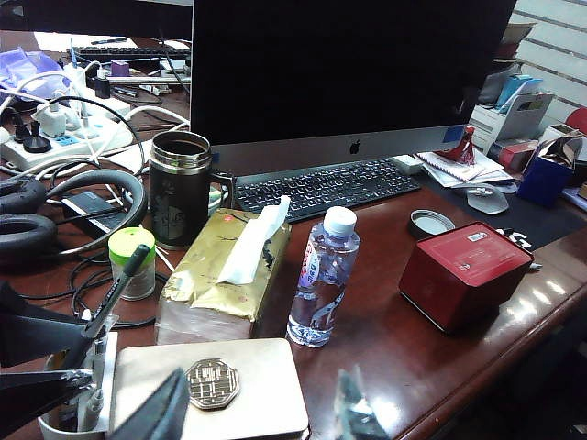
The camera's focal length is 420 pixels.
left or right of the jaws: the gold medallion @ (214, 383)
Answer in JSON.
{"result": "left"}

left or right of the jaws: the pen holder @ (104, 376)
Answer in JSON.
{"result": "left"}

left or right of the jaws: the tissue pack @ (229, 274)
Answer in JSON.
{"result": "left"}

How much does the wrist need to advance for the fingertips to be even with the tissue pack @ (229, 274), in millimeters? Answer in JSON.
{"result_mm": 280}

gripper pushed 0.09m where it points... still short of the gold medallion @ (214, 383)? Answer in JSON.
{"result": true}

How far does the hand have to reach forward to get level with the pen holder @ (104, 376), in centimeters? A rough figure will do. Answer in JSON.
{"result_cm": 15}

